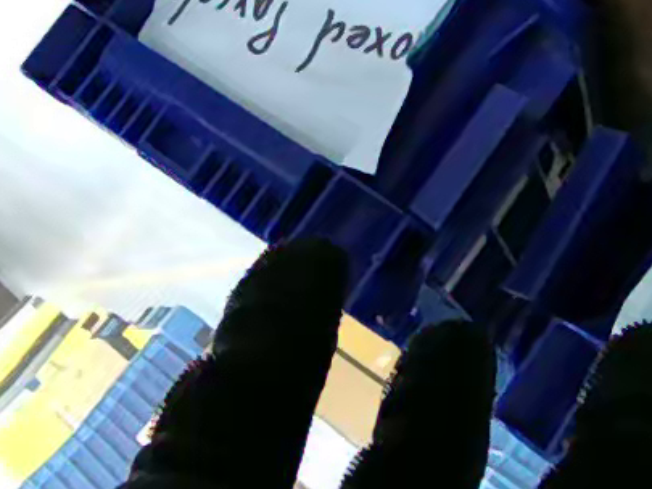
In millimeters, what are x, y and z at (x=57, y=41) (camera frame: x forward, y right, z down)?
(377, -116, -89)

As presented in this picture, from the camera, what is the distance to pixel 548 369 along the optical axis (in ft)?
0.903

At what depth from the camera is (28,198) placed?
0.797 metres

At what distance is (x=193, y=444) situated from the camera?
0.392 ft

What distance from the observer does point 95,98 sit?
14.36 inches

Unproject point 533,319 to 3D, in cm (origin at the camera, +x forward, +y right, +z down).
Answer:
(29.7, 7.0, 2.4)

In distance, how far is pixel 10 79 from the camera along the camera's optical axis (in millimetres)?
843

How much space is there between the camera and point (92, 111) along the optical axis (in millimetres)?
357

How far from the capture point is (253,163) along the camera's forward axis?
32.0 centimetres

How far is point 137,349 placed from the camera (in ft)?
2.232

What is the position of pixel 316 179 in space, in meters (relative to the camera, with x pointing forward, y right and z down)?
(0.309, -0.003, -0.024)

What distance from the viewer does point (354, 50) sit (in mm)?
323
